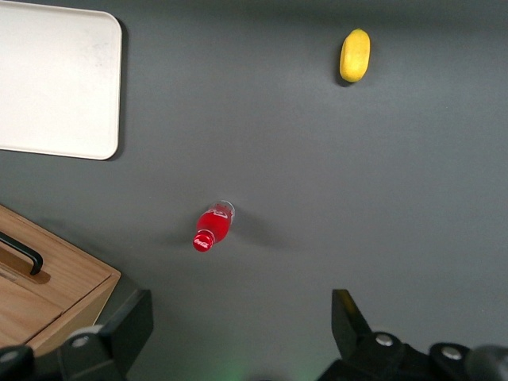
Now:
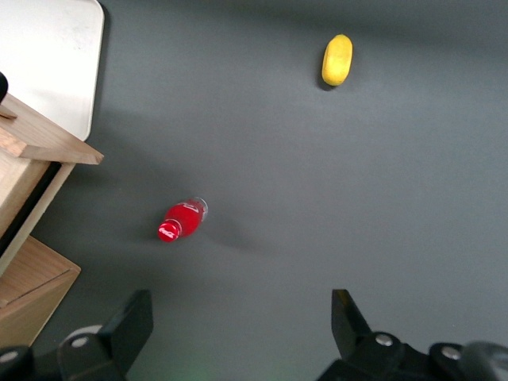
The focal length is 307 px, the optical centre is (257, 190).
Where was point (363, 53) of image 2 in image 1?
[381, 46]
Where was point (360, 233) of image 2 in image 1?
[385, 226]
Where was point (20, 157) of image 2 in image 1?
moved
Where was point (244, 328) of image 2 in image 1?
[277, 320]
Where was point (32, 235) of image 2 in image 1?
[73, 244]
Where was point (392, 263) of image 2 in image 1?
[418, 252]
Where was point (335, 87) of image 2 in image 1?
[354, 83]
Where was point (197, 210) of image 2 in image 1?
[226, 216]
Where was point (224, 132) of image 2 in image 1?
[246, 136]
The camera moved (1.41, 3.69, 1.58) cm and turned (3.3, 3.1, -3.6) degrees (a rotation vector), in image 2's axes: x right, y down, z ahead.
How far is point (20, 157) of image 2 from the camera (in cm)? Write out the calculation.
Same point in image 1: it moved, so can't triangulate
Depth by eye: about 27.7 cm
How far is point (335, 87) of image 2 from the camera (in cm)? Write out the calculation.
Same point in image 1: (354, 83)
Lens distortion: small
Corrected for the turn = (354, 83) rotated by (-3.3, -3.1, 3.6) degrees = (340, 109)
Parallax in y = 109 - 87 = 22 px
Pixels from centre = 109 - 190 = -81 px
Depth = (focal length * move down - pixels from centre * move ahead) / parallax = (307 * 3.69 - (-81) * 1.58) / 22 = (1132.83 - (-127.98)) / 22 = 1260.81 / 22 = 57.3 cm
